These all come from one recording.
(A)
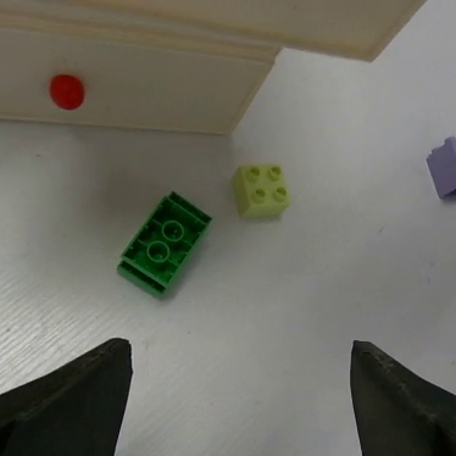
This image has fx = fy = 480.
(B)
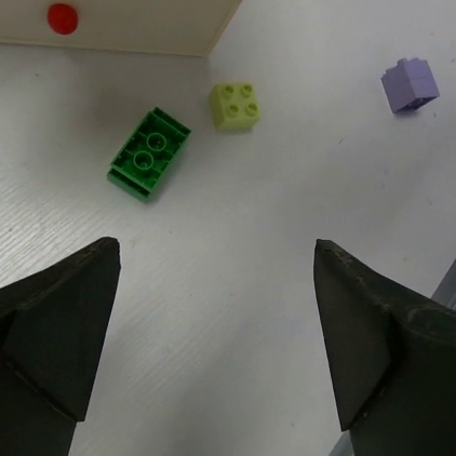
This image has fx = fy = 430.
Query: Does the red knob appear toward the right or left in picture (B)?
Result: Left
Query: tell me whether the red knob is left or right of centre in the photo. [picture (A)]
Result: Left
